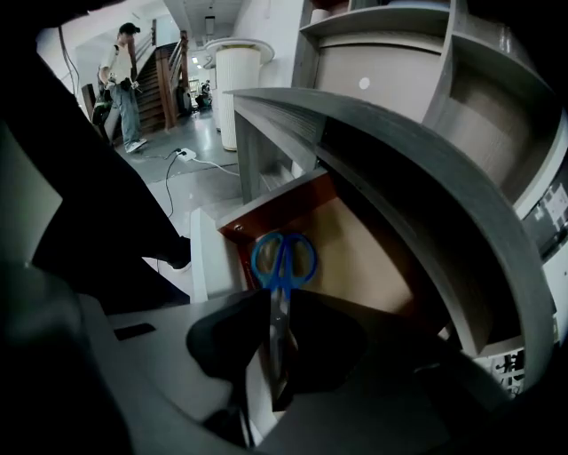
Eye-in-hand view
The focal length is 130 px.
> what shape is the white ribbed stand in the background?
It's a cylinder.
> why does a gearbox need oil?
Oil cuts friction and wear between the gear teeth and helps carry heat away.
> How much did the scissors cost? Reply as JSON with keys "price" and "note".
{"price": null, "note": "can't tell the price from the photo"}
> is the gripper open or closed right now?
It looks closed, or nearly so, around the scissors.
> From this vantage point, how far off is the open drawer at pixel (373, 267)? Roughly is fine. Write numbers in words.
Thirteen centimetres
